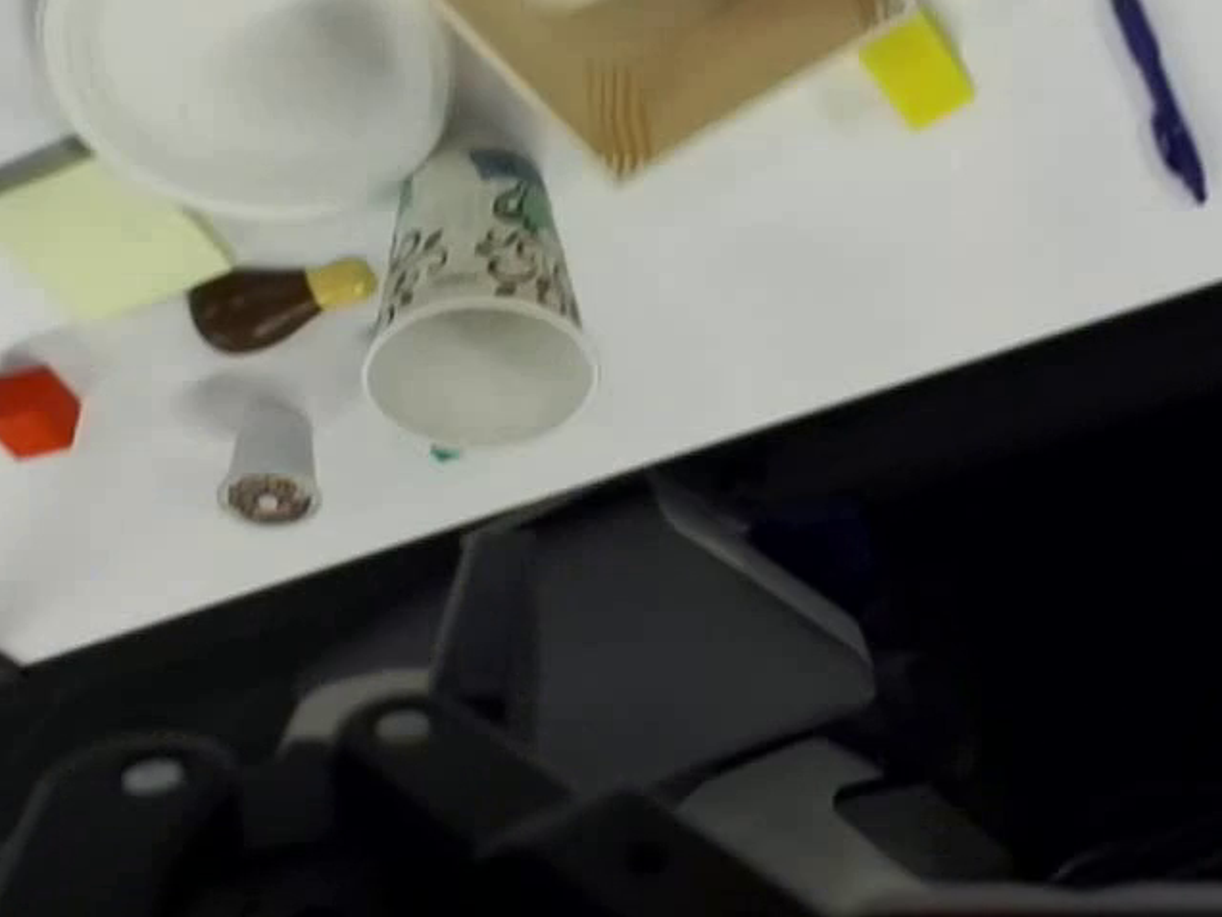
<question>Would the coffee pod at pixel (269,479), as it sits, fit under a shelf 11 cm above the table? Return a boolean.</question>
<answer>True</answer>
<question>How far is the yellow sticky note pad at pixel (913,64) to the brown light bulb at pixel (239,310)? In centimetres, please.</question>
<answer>30.7 cm</answer>
